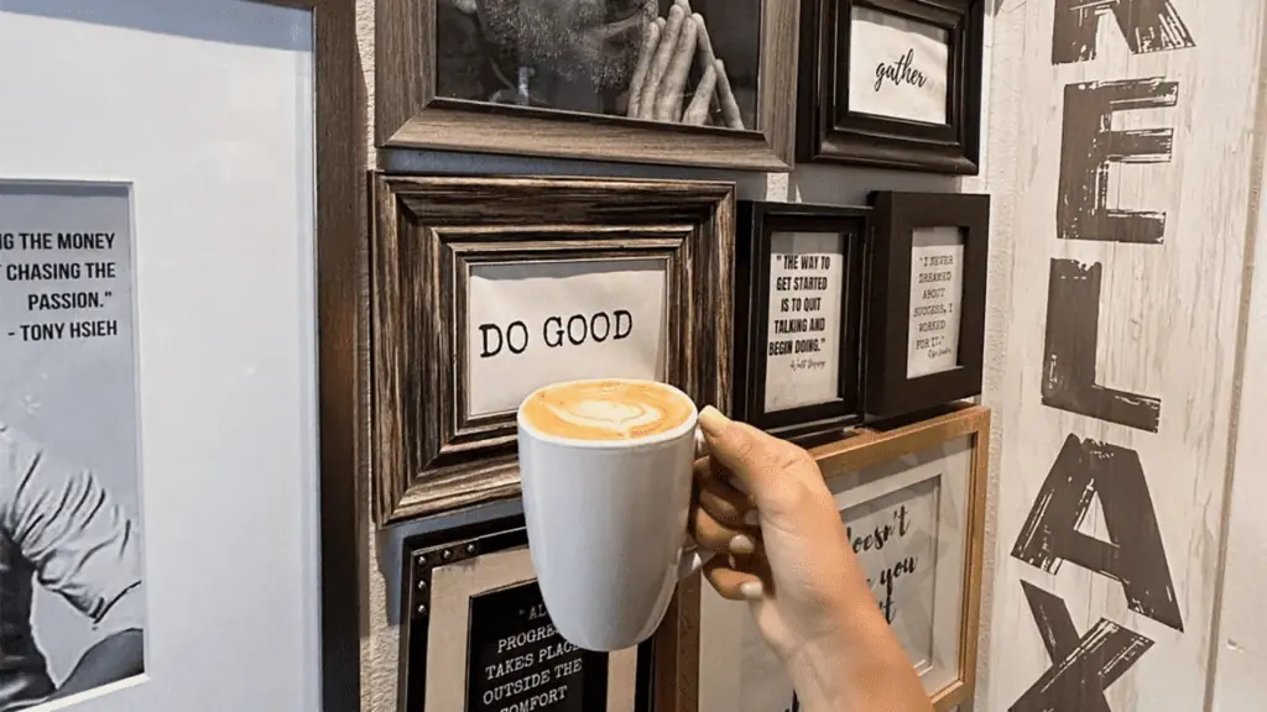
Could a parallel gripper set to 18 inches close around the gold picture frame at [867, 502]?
Yes.

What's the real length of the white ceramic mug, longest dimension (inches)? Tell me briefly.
Approximately 4.7 inches.

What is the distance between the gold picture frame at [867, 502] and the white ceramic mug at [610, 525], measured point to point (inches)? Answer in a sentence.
I'd say 13.2 inches.

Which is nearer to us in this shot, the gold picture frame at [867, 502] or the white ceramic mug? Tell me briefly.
The white ceramic mug.

